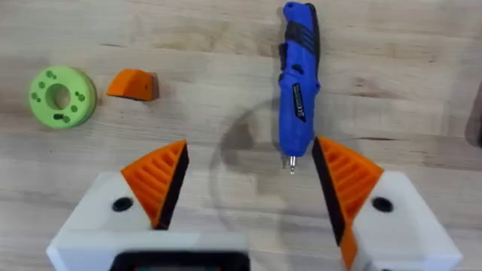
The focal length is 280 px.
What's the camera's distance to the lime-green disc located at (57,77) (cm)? ~39.2cm
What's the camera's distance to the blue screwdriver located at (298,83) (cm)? ~35.4cm
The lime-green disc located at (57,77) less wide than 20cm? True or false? True
